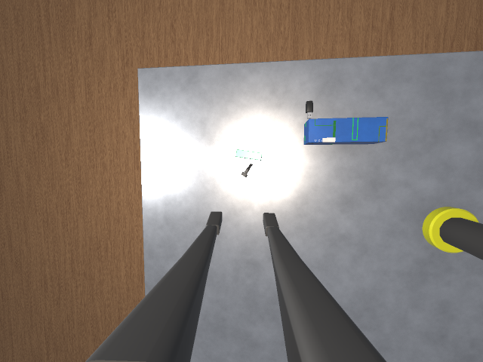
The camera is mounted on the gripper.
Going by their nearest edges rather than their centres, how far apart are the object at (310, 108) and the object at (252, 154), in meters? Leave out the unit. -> 0.117
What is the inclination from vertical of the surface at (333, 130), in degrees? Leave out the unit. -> 90
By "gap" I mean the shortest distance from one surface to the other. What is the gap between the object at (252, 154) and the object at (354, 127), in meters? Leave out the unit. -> 0.090
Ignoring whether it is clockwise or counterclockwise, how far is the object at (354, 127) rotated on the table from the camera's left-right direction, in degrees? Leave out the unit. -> 0
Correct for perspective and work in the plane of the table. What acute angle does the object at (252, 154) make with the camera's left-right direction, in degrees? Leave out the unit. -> 9
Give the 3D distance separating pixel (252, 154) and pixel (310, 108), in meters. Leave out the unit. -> 0.153
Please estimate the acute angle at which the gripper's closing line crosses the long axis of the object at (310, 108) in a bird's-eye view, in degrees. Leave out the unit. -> 88
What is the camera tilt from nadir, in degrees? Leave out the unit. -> 8
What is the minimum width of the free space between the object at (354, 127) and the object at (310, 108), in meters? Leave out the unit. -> 0.010
